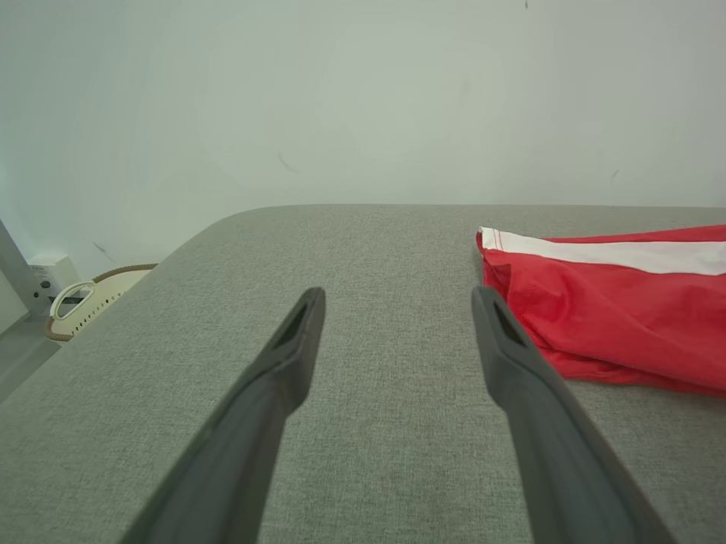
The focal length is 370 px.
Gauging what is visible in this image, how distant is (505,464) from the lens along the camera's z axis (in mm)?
181

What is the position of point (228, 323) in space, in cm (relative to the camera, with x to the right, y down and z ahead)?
(-10.3, 3.9, 29.2)

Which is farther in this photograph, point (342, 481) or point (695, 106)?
point (695, 106)

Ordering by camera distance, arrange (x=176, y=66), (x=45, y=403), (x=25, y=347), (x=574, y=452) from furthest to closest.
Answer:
(x=25, y=347)
(x=176, y=66)
(x=45, y=403)
(x=574, y=452)

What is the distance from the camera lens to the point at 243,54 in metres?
0.569

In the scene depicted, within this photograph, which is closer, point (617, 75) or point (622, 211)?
point (622, 211)

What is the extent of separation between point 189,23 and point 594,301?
66.8cm

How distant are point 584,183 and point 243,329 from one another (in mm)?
569

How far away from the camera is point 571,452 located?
0.193ft

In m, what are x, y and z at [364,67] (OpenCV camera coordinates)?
(0.001, -0.310, 0.547)

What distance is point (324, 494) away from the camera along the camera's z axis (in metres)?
0.183

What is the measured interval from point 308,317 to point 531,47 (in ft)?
1.896

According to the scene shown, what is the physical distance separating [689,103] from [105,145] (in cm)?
97.3

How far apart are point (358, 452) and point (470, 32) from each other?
553 millimetres

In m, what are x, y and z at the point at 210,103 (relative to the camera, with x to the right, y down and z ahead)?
(-0.252, -0.278, 0.614)

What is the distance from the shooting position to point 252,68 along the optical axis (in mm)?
576

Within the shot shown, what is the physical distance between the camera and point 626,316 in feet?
0.665

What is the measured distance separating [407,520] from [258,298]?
0.202 meters

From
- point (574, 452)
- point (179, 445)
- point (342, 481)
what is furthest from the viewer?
point (179, 445)

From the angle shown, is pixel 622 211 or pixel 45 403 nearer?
pixel 45 403

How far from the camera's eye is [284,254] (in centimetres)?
37.2

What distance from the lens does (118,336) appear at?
0.305 m

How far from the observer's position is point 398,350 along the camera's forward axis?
0.246 meters
